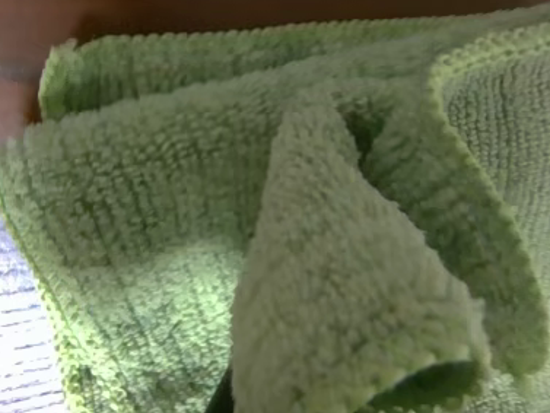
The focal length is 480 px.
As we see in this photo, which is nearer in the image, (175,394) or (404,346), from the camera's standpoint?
(404,346)

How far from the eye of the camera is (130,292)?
108 millimetres

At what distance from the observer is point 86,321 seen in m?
0.11

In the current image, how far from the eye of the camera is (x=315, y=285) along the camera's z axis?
0.08 meters

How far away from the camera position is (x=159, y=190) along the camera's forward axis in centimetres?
10.1

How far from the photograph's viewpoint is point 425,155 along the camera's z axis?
104 mm

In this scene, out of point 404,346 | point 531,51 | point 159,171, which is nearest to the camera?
point 404,346

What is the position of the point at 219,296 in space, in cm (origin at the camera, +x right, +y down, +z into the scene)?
(-1.3, 2.2, 11.4)

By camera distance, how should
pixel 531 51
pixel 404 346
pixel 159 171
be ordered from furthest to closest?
pixel 531 51
pixel 159 171
pixel 404 346

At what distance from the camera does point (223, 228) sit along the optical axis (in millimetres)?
108

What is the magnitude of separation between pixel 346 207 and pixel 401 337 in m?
0.03

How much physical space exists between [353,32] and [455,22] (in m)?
0.03

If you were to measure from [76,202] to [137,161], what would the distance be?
1.5cm

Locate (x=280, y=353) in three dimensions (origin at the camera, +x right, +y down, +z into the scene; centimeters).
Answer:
(0.1, 2.2, 7.2)

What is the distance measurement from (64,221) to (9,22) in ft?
0.14

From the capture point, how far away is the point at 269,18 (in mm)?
111

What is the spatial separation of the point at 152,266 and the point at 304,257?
4.3 centimetres

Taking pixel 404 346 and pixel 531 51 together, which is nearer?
pixel 404 346

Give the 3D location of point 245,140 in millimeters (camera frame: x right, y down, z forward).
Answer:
(-6, -14, 103)

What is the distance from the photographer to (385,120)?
0.10m

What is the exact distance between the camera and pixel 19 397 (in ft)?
0.41

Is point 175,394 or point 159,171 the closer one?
point 159,171

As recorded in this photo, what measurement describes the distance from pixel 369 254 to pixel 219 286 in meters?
0.05
